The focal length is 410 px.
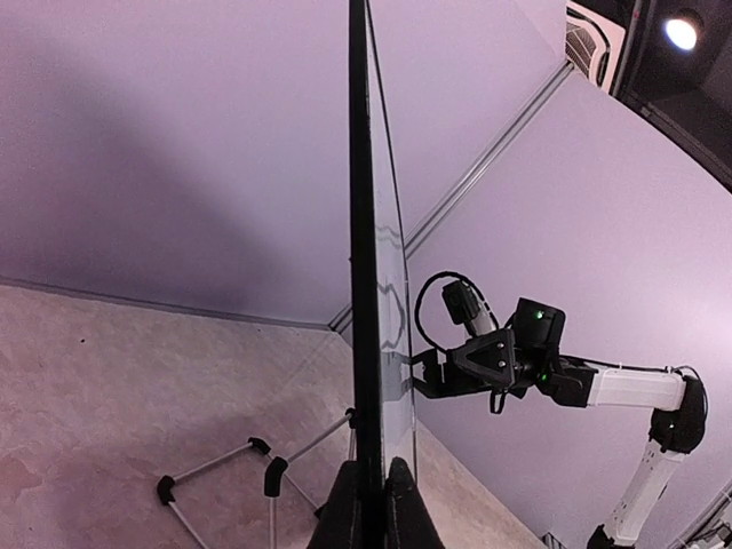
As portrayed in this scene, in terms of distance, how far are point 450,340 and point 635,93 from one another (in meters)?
2.746

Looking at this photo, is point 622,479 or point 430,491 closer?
point 430,491

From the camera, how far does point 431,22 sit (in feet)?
1.606

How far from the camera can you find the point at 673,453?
47.3cm

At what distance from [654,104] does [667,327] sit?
262.9 centimetres

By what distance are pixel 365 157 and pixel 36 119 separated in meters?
0.323

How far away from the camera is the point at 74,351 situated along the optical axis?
0.966ft

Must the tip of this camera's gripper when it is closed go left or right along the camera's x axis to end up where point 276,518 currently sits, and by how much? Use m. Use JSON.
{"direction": "left", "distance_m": 0.085}

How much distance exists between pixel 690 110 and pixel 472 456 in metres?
3.073

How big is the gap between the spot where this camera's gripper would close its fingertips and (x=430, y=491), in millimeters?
579

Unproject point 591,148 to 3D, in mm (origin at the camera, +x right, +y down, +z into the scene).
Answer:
(556, -315, 862)

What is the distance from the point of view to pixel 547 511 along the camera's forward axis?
75.7 cm

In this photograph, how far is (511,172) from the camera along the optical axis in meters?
0.929

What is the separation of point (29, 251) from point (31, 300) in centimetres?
5.6

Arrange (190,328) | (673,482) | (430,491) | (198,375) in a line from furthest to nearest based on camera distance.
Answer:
(673,482), (430,491), (190,328), (198,375)

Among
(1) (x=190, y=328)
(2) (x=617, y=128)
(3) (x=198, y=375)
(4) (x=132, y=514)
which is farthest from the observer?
(2) (x=617, y=128)

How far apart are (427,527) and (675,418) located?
0.641 meters

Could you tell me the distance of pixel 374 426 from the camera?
83mm

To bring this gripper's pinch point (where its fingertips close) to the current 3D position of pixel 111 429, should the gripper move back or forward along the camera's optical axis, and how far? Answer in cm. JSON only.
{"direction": "forward", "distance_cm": 17.2}

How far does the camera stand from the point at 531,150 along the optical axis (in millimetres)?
918

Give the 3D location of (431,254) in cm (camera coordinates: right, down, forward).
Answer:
(15.6, -5.0, 96.9)

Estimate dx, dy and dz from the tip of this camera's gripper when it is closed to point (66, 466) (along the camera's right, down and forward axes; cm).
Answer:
(-21.0, 8.2, 11.1)

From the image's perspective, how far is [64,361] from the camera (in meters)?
0.276

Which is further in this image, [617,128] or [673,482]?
[617,128]

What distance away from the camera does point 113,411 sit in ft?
0.929

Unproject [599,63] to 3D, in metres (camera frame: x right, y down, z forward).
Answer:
(1.522, -1.384, 2.086)
